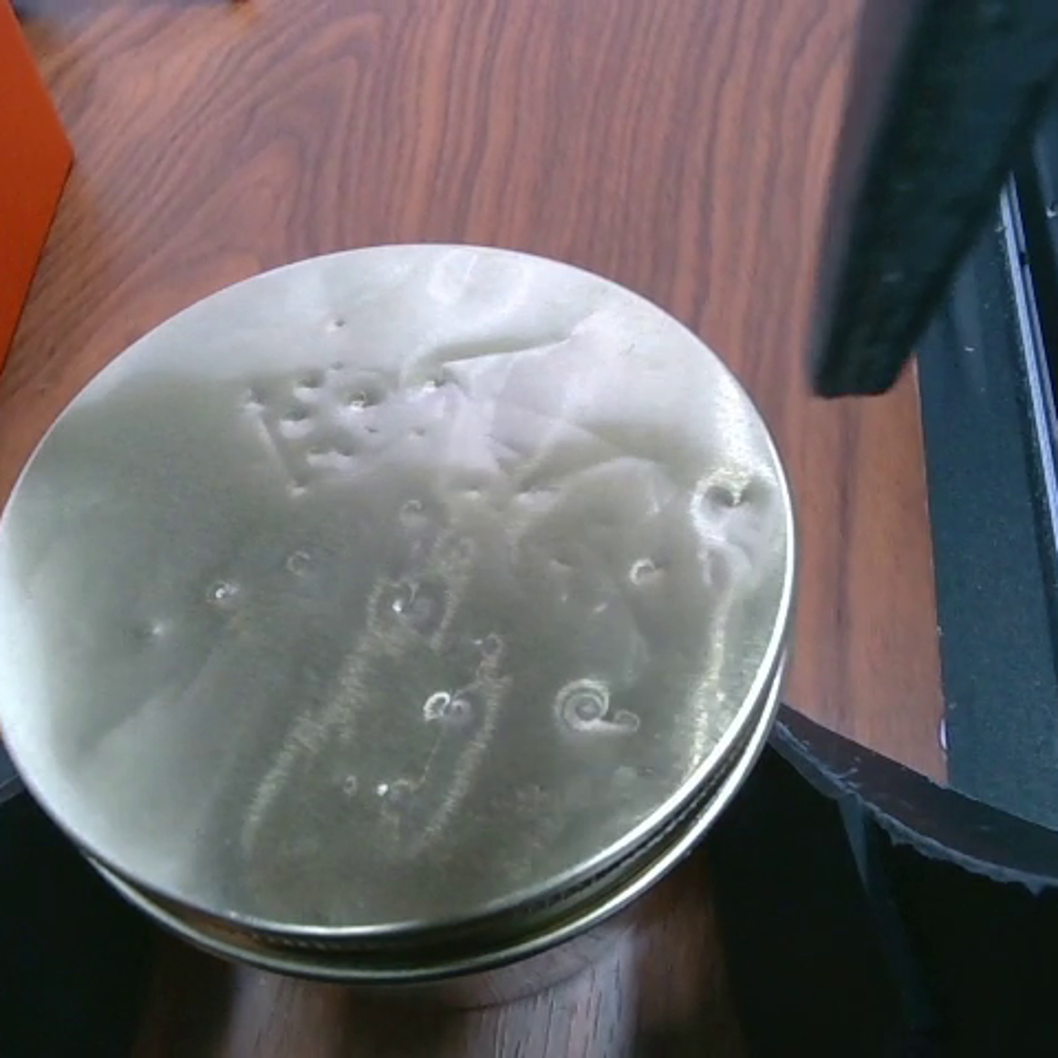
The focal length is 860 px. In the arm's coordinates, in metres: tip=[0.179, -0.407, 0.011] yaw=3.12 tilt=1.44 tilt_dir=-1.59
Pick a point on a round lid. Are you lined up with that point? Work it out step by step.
Round lid: at (386, 589)
Where the gripper would land if lowered straight down: (445, 678)
Offset right in the image ≈ 0.001 m
Offset up in the image ≈ -0.022 m (measured in the arm's xy plane; from this camera angle, the point appears above the landing spot)
Image right, in the arm's axes = (cos(yaw), sin(yaw)) = (cos(3.12), sin(3.12)) = (-1.000, 0.022)
Image up, in the arm's axes = (-sin(yaw), cos(yaw)) = (-0.022, -1.000)
Move = offset right × image right + offset up × image up = 0.001 × (-1.000, 0.022) + (-0.022) × (-0.022, -1.000) = (-0.001, 0.022) m
New position = tip + move = (0.179, -0.407) + (-0.001, 0.022) = (0.178, -0.385) m
Length of the move = √((-0.001)² + 0.022²) = 0.022 m
Lined up (within 0.02 m)? 0.022 ≥ 0.02, so no
